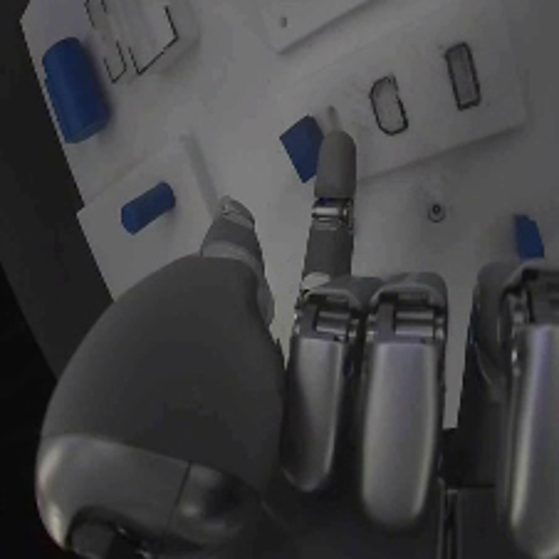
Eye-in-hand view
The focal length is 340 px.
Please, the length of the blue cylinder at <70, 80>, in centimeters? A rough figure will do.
6 cm
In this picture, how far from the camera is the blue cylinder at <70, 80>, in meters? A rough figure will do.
0.20 m
